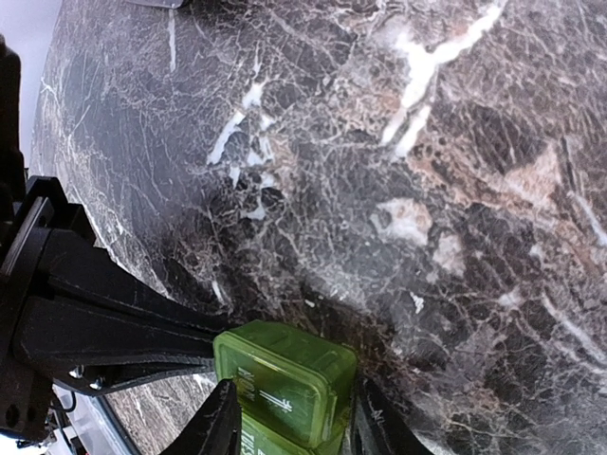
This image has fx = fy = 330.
- the spot at (x=361, y=63) depth from viewpoint: 3.3 inches
- the spot at (x=473, y=177) camera distance: 2.8 inches
- closer to viewer the spot at (x=25, y=229) vs the spot at (x=88, y=232): the spot at (x=25, y=229)
- camera depth of the spot at (x=290, y=136): 3.9 inches
- depth to the spot at (x=442, y=424): 3.1 inches
